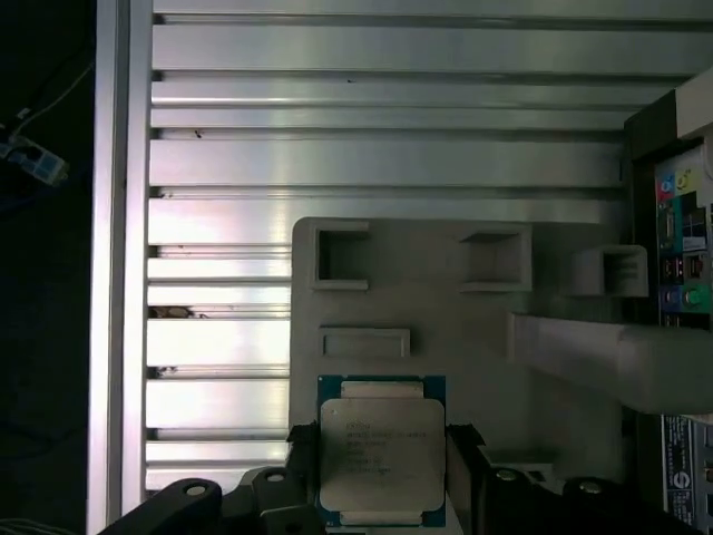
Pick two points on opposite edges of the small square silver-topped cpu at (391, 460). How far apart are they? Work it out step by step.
Physical span: about 4.0 cm
Endpoints: (322, 460), (443, 460)
Span in the image = 443 - 322 = 121 px
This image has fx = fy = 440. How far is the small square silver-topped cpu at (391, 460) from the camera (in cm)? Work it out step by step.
Depth = focal length * physical span / span in the image = 440 * 4.0 / 121 = 14.5 cm
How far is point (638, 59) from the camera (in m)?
0.304
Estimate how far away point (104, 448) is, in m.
0.282
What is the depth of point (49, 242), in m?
1.082
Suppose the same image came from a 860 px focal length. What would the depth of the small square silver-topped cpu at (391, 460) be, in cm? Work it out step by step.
Depth = focal length * physical span / span in the image = 860 * 4.0 / 121 = 28.4 cm
